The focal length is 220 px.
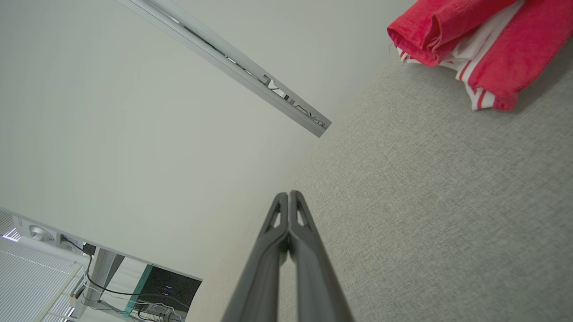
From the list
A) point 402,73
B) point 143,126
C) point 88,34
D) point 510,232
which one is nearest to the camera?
point 510,232

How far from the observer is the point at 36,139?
0.64 meters

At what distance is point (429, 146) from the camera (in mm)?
194

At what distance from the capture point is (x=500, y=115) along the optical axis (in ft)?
0.51

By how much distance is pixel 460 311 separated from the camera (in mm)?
123

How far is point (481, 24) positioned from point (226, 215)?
89.5cm

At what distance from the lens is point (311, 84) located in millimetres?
651

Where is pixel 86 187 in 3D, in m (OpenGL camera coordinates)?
(-0.706, -0.097, -0.764)

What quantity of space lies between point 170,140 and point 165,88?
6.56 inches

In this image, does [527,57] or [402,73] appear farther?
[402,73]

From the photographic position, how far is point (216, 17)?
21.38 inches

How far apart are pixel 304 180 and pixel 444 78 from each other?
237 mm

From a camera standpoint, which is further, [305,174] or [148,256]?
[148,256]

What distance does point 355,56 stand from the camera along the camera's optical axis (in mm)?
612

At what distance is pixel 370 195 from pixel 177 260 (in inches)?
42.33

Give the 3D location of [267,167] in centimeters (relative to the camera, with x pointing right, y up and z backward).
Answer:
(-6.5, -2.4, -79.3)

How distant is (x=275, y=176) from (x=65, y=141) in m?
0.68

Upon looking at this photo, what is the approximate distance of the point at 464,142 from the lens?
0.556 feet

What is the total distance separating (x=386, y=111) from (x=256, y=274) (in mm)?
272

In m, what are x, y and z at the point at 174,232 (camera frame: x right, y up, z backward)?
(-0.462, -0.304, -0.918)

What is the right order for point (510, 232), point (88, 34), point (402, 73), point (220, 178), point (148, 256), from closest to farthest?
point (510, 232) < point (402, 73) < point (88, 34) < point (220, 178) < point (148, 256)

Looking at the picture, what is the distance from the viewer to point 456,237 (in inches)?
5.61

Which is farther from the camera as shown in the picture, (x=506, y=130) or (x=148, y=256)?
(x=148, y=256)
